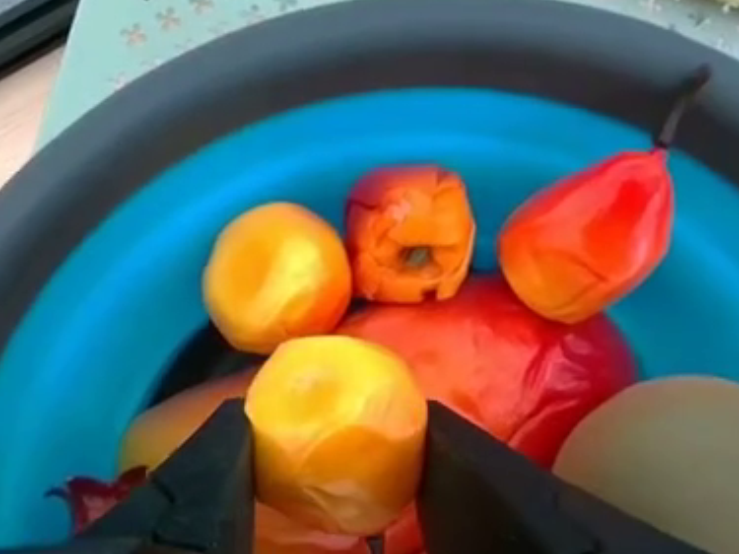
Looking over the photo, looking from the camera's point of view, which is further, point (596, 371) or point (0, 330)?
point (596, 371)

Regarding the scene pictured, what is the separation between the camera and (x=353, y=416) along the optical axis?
9.1 cm

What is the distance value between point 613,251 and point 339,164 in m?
0.053

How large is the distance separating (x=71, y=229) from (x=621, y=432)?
9.6cm

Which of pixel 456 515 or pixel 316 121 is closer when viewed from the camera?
pixel 456 515

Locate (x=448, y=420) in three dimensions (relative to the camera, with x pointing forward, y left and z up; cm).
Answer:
(9.9, -1.2, -2.2)

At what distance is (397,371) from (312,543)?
4.8cm

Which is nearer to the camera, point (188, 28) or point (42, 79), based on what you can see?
point (188, 28)

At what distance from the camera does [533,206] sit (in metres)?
0.130

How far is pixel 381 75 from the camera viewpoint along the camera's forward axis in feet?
0.389

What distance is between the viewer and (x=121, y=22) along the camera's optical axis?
7.23 inches

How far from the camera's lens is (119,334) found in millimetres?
121

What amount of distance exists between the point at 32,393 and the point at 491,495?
8.1 cm

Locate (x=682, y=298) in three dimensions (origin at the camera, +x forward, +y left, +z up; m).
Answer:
(0.146, -0.066, -0.005)

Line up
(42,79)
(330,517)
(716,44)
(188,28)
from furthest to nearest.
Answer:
(42,79)
(716,44)
(188,28)
(330,517)

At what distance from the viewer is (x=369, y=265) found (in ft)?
0.420

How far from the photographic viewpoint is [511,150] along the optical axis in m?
0.133

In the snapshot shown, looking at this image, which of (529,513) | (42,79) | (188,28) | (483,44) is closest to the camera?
(529,513)

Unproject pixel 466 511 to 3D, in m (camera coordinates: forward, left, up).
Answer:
(0.081, -0.012, -0.030)

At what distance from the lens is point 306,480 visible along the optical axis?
90mm

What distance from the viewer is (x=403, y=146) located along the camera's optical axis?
130 millimetres

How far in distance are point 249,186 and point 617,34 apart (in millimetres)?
70

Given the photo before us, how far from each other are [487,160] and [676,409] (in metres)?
0.057
